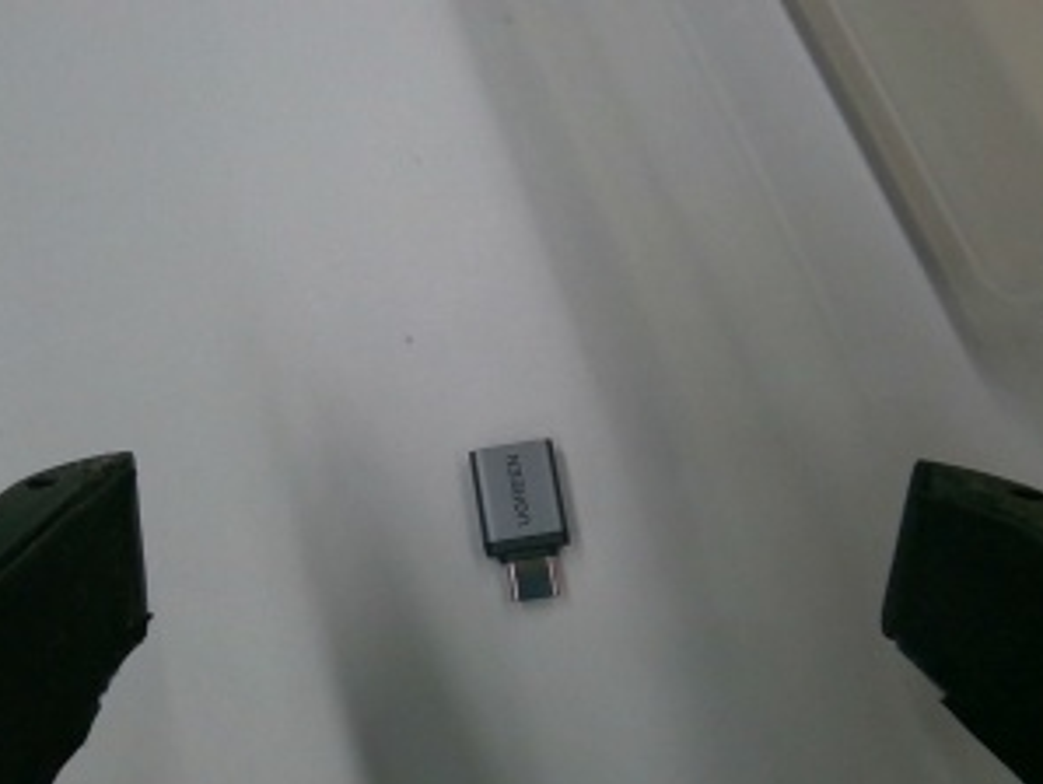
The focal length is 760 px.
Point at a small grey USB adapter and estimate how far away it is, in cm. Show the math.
Position in the image: (516, 481)
Endpoints: (511, 444), (536, 596)
Apparent span = √((536 − 511)² + (596 − 444)²) = 154 px
Actual span ≈ 2.6 cm
Depth = focal length × actual span ÷ apparent span = 760 × 2.6 ÷ 154 = 12.8 cm
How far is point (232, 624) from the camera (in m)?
0.134
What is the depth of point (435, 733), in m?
0.127
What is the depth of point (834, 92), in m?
0.149
